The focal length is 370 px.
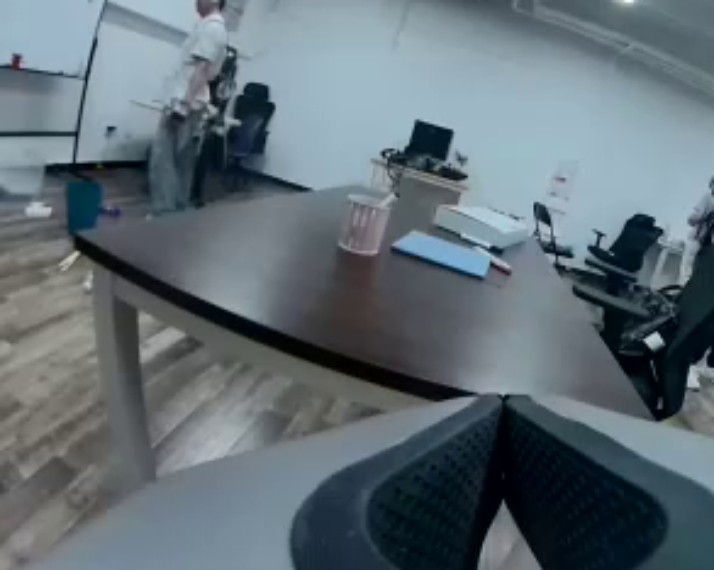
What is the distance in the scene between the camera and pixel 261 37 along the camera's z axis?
14.339 feet

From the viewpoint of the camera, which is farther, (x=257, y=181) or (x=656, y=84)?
(x=257, y=181)

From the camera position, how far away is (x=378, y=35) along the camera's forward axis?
12.734 ft

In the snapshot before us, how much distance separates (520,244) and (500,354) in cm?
84.1

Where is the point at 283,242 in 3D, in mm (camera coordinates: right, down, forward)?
(-135, -75, 703)

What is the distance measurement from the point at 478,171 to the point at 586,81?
169.5cm

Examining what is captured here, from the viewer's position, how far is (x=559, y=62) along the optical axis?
3.215 m

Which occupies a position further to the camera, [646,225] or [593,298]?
[646,225]

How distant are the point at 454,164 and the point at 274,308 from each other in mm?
3797

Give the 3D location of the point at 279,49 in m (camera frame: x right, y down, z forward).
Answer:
(-1.186, -2.909, 4.333)

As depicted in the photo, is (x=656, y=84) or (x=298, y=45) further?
(x=298, y=45)

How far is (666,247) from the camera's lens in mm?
3155

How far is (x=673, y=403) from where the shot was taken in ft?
2.953

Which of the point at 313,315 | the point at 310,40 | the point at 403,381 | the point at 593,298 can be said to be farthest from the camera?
the point at 310,40

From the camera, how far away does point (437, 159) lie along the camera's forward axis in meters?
3.409

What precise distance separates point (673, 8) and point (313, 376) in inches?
196.57

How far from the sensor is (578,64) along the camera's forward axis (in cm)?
313.7

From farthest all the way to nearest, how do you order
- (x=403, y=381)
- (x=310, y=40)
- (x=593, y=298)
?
(x=310, y=40) > (x=593, y=298) > (x=403, y=381)

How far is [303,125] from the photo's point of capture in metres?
4.465

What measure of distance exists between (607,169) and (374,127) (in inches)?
112.28

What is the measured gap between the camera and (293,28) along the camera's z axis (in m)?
4.200

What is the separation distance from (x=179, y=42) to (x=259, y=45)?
1.338m

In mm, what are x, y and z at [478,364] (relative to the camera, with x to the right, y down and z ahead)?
(144, 102, 440)
